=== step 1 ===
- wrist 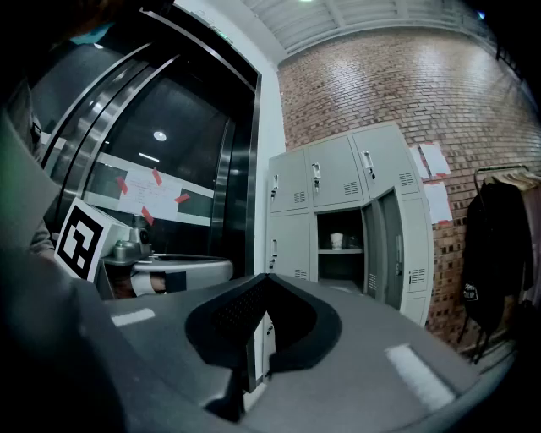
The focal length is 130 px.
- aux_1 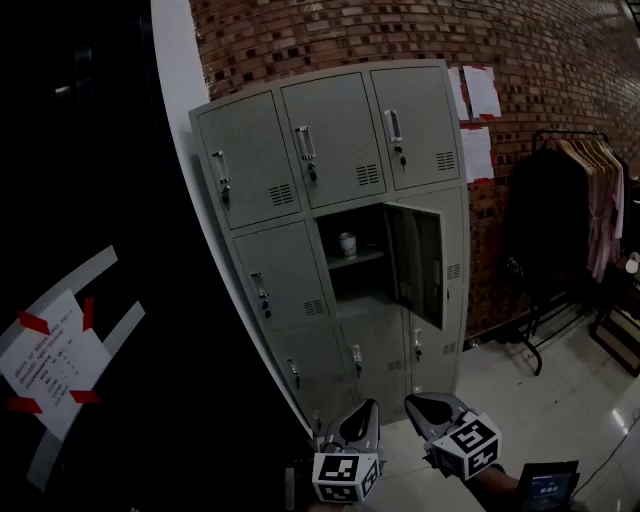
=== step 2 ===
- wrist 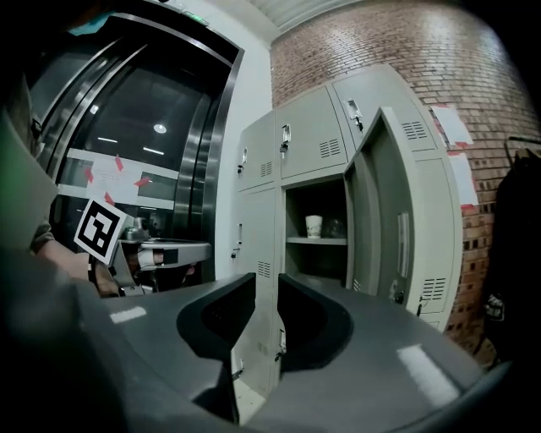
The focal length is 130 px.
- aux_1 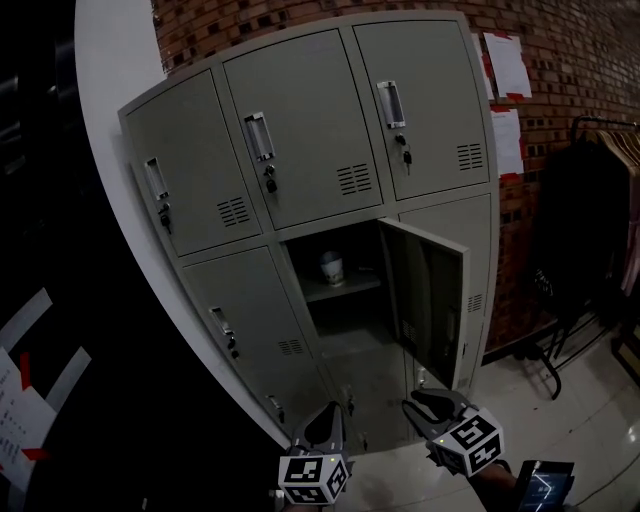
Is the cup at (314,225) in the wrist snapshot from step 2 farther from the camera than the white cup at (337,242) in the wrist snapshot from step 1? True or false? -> false
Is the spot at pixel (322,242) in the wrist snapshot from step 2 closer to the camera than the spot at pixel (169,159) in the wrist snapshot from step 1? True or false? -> true
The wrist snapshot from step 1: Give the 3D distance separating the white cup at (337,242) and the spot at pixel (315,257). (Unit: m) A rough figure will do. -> 0.15
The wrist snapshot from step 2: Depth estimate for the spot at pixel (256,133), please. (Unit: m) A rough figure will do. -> 0.67
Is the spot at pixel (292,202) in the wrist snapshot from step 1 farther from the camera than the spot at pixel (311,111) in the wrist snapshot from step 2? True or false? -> true
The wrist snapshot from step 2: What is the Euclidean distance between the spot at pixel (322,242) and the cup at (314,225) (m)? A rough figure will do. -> 0.08
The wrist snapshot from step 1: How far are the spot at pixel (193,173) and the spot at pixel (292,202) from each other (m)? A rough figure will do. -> 0.66
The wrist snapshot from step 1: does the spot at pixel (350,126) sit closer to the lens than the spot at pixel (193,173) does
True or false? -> false
